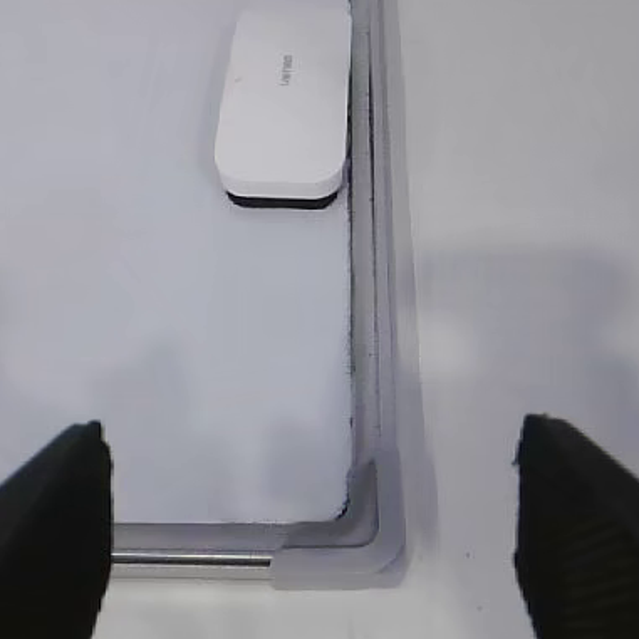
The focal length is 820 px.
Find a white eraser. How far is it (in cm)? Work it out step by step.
Location: (284, 116)
Opposite edges: (222, 103), (347, 108)
Span in the image = sqrt((347 - 222)^2 + (108 - 103)^2) = 125 px
Physical span ≈ 6.1 cm
Depth = focal length * physical span / span in the image = 820 * 6.1 / 125 = 40.0 cm
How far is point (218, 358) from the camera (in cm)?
34.0
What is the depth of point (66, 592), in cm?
9.7
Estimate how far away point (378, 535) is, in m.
0.286
